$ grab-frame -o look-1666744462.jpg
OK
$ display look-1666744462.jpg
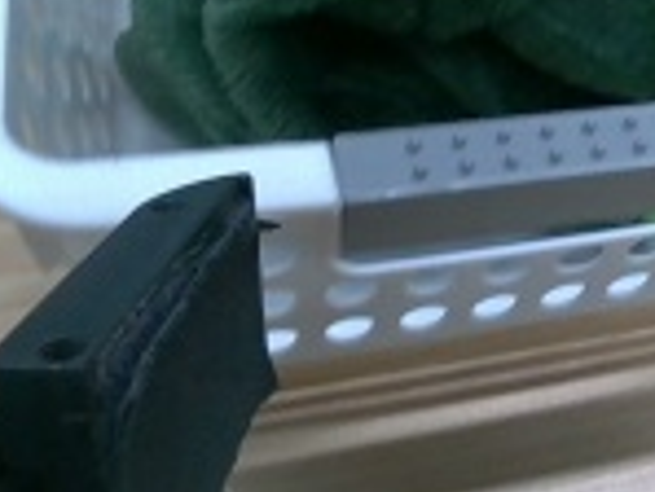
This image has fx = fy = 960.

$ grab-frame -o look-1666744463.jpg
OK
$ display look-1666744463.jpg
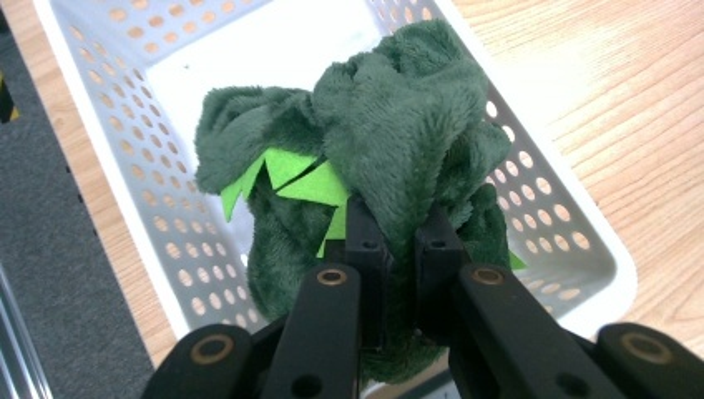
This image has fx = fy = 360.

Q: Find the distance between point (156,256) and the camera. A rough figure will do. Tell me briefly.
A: Around 152 mm.
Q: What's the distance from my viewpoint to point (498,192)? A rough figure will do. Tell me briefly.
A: Depth: 201 mm.
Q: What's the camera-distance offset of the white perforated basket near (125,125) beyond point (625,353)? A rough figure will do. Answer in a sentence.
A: It's 127 mm farther away.
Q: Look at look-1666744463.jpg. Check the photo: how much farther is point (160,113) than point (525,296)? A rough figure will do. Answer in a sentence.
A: Point (160,113) is 165 mm farther back.
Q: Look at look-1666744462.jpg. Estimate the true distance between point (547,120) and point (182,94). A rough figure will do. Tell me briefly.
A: 81 mm
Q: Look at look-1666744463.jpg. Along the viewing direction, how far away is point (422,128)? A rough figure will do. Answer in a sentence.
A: That's 88 mm.
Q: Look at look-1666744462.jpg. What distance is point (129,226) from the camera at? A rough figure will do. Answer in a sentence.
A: That's 91 mm.
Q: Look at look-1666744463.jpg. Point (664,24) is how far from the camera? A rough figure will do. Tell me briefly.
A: About 231 mm.
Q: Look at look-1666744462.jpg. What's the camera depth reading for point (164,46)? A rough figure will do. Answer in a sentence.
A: It's 185 mm away.
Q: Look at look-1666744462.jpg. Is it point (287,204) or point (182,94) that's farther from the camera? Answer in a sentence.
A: The more distant is point (182,94).
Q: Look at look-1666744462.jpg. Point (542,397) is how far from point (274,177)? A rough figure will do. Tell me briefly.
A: Somewhere around 90 mm.
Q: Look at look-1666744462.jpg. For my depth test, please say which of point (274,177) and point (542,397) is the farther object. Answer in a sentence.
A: Point (542,397) is further away.
